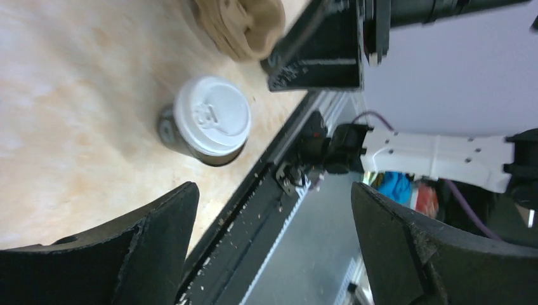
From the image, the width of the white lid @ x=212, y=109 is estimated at 83 millimeters.
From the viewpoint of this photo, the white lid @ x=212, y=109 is 289 millimeters away.
